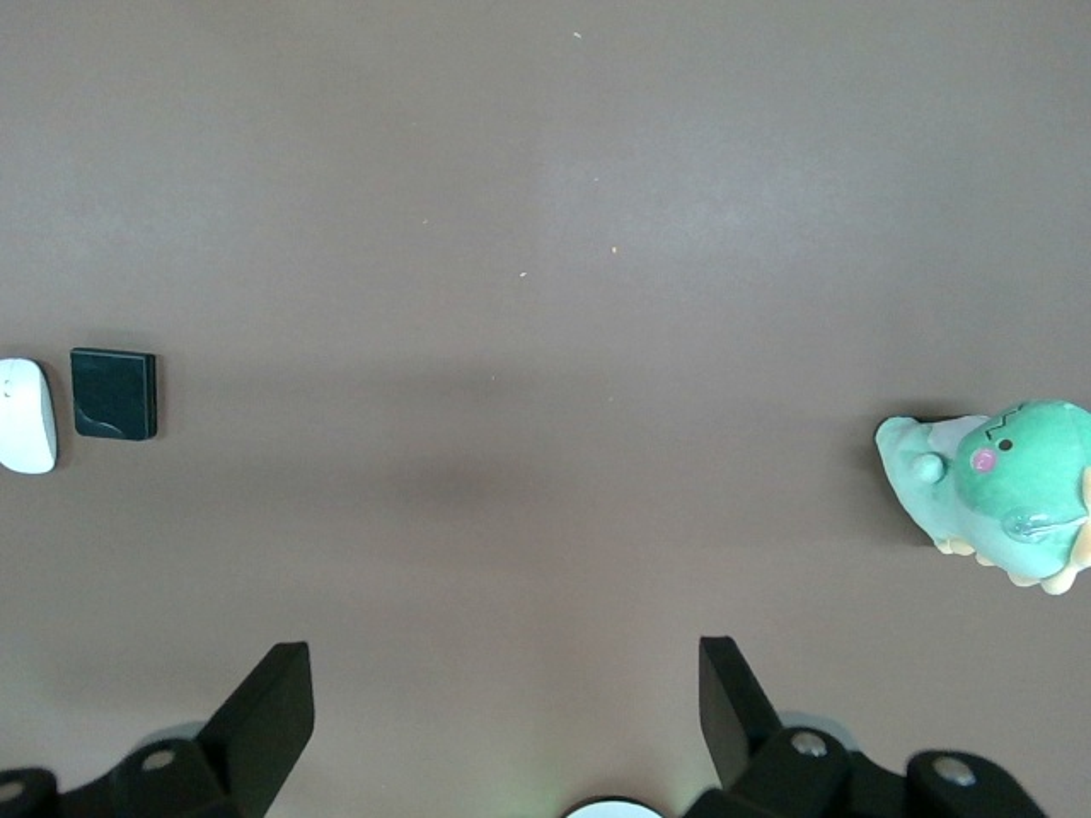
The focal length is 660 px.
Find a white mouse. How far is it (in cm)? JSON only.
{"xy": [28, 430], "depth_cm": 61.7}
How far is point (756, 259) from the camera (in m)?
0.57
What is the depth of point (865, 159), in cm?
55.3
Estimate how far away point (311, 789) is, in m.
0.71
